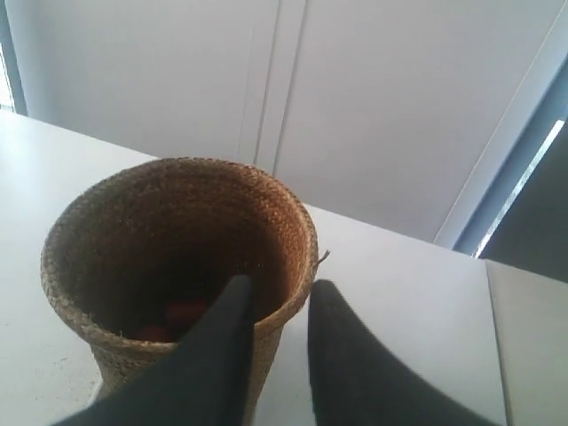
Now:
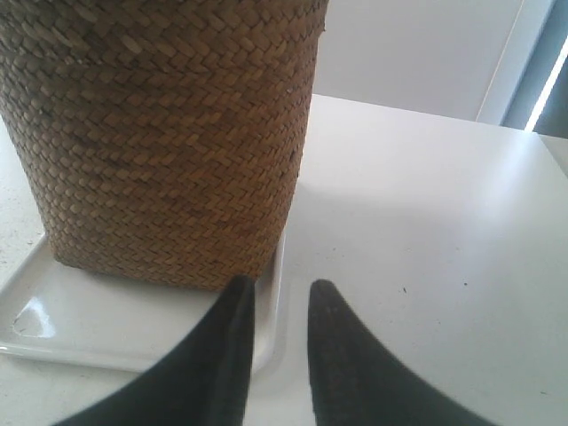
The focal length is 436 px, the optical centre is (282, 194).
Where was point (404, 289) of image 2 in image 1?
out of view
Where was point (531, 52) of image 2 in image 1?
[505, 160]
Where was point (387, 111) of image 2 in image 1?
[365, 229]
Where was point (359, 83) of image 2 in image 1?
[356, 163]
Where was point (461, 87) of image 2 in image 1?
[443, 178]
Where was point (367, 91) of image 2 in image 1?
[362, 170]
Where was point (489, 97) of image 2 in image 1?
[467, 189]
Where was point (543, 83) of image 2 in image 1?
[514, 186]
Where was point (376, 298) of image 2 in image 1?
out of view
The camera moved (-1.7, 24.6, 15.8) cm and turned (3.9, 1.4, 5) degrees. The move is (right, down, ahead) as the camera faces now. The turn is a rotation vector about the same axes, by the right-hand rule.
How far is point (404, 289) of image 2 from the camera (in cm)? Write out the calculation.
Same point in image 1: out of view, so can't triangulate
Estimated depth: about 36.9 cm
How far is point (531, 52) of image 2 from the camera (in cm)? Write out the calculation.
Same point in image 1: (505, 160)
Lens distortion: small
Corrected for the turn = (505, 160) rotated by (-3.9, -1.4, -5) degrees = (488, 171)
Shift in y = 171 - 52 = 119 px
Pixels from centre = 171 - 194 = -23 px
Depth = (focal length * move down - pixels from centre * move ahead) / shift = (436 * 24.6 - (-23) * 15.8) / 119 = (10725.6 - (-363.4)) / 119 = 11089 / 119 = 93.2 cm
